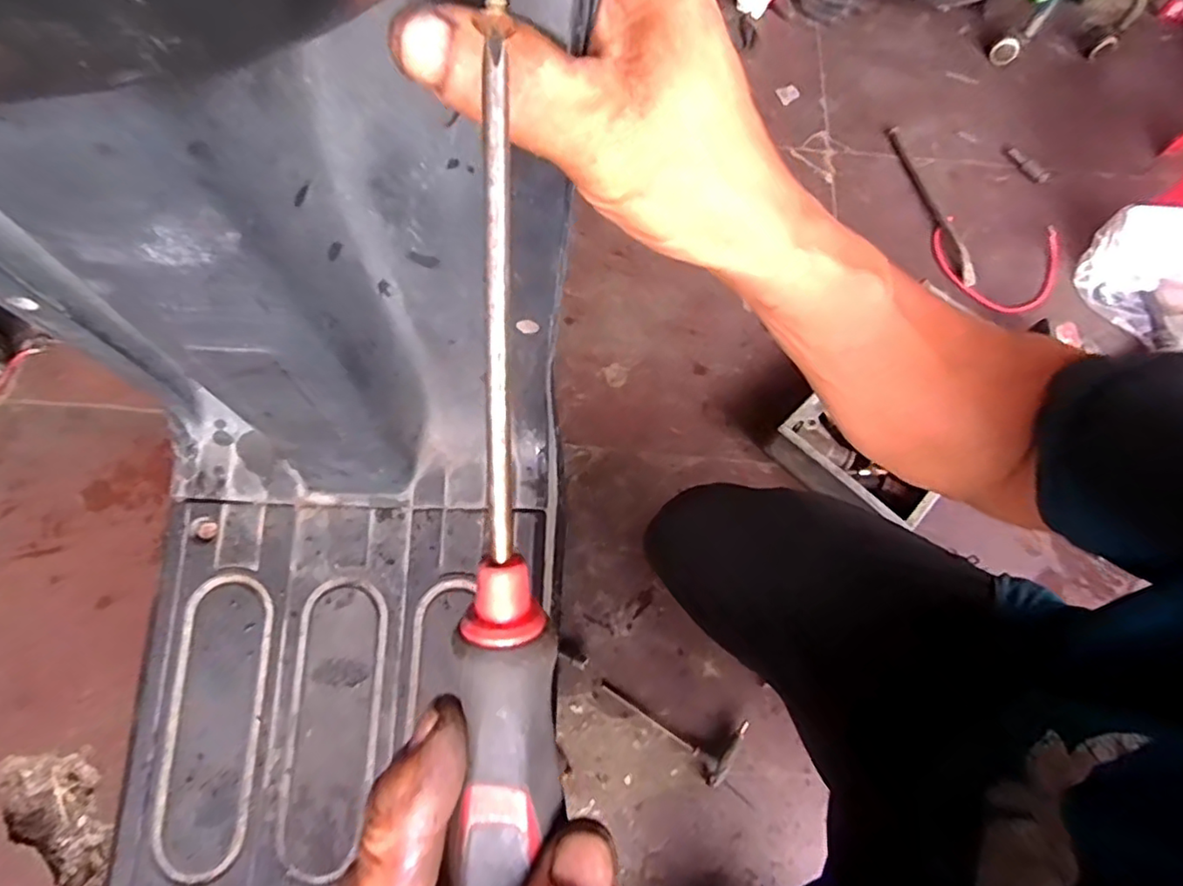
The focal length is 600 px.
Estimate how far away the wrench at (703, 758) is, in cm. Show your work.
Edge pixels: (593, 689), (746, 732)
Real size parallel to the image plane: about 18.8 cm
Size in the image = sqrt((746 - 593)^2 + (732 - 689)^2) = 159 px
Depth = focal length * real size / size in the image = 600 * 18.8 / 159 = 70.9 cm
